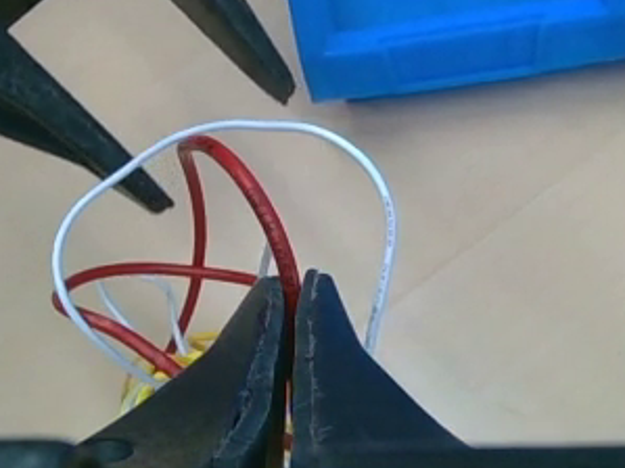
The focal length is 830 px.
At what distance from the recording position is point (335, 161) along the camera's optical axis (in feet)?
1.352

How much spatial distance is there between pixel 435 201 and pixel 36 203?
0.210 metres

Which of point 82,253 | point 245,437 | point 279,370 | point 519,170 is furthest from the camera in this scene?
point 82,253

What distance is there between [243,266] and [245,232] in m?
0.019

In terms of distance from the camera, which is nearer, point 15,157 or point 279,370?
point 279,370

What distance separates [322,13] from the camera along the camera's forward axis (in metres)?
0.383

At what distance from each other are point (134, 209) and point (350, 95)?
12.4 cm

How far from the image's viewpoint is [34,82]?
190mm

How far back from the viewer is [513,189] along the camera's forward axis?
0.381m

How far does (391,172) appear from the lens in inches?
15.82

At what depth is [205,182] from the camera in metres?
0.424

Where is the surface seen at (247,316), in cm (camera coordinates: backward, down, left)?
(-12.1, 1.2, 0.9)

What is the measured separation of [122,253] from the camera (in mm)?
409

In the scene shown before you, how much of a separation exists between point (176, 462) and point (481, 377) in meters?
0.280

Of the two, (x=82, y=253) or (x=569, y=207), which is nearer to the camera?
(x=569, y=207)

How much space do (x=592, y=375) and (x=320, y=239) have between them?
5.29 inches

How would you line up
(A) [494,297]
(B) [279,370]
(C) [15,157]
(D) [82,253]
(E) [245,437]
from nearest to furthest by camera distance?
1. (E) [245,437]
2. (B) [279,370]
3. (A) [494,297]
4. (D) [82,253]
5. (C) [15,157]

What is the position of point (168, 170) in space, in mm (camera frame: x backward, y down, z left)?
(-432, -34, 75)

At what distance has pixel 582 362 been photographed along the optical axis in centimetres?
33.1

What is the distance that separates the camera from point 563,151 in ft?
1.269

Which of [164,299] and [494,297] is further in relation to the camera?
[164,299]

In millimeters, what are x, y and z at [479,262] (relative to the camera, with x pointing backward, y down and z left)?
(-365, 12, -74)

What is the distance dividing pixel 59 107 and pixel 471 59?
9.27 inches
